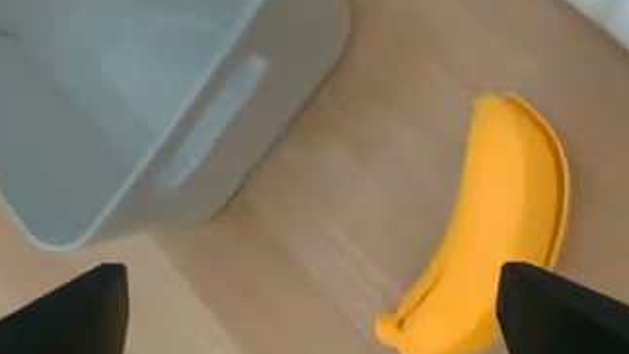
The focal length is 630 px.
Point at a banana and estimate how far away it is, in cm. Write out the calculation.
Position in the image: (511, 216)
Edges: (449, 222), (549, 267)
Size in pixels = sqrt((549 - 449)^2 + (267 - 222)^2) = 110 px
True size: about 3.4 cm
Distance from the camera = focal length * true size / size in pixels = 630 * 3.4 / 110 = 19.5 cm
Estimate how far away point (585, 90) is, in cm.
21.2
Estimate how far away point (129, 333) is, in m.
0.302
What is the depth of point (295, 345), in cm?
26.0
